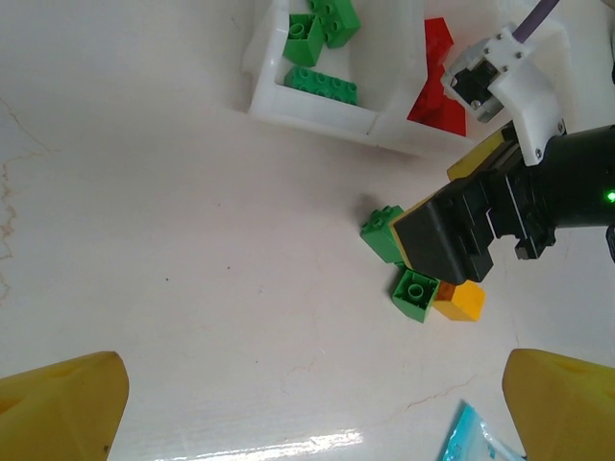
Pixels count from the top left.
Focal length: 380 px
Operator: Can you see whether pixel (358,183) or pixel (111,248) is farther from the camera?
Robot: pixel (358,183)
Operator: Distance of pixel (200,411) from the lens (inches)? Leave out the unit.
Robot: 10.2
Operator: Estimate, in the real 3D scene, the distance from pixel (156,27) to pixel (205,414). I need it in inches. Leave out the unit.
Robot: 11.3
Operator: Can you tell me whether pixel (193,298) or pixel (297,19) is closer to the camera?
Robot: pixel (193,298)
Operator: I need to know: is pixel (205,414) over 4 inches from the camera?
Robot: Yes.
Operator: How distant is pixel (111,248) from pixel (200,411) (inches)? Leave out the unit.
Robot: 5.0
